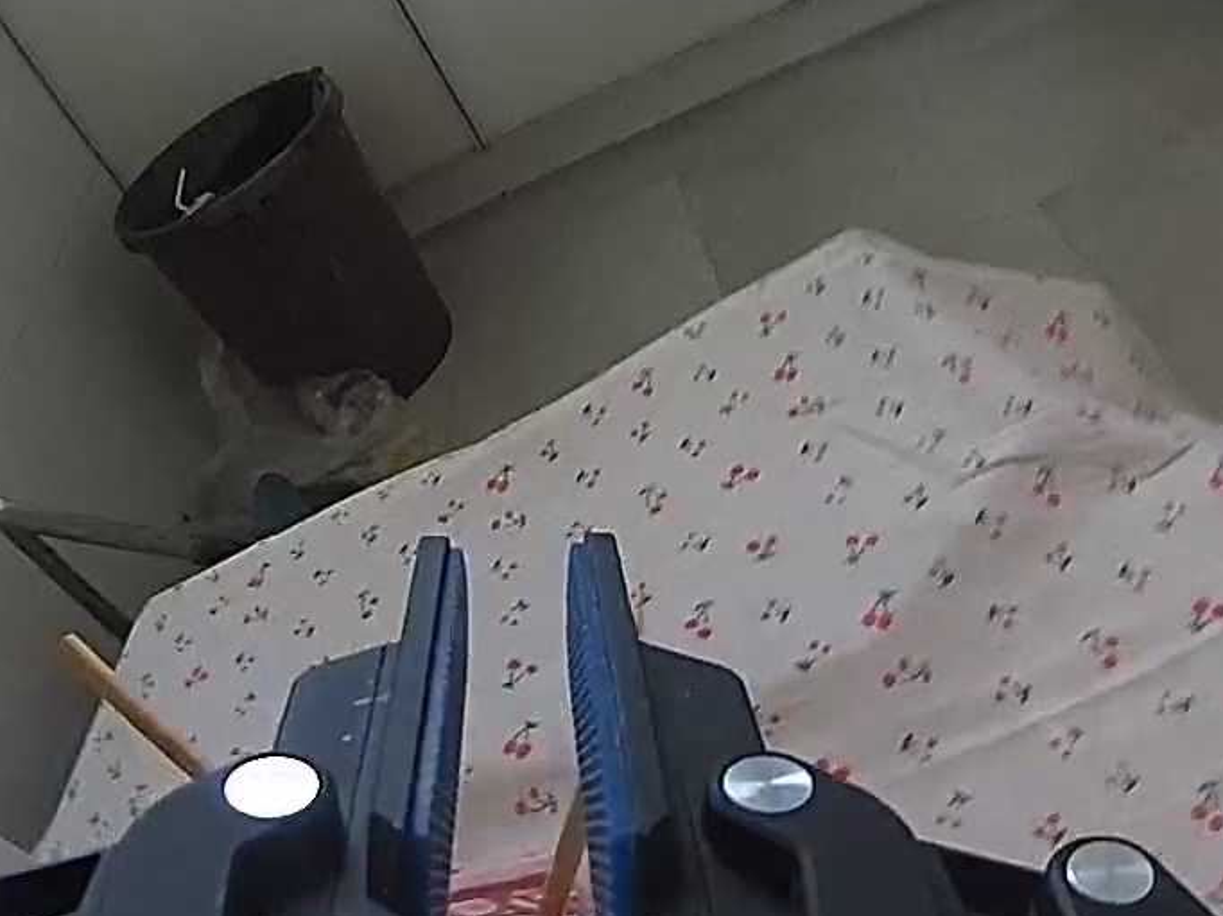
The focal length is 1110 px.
Q1. Any idea how wide the dark bin at pixel (266, 216) is? Answer in centimeters. Number only.
A1. 21.4

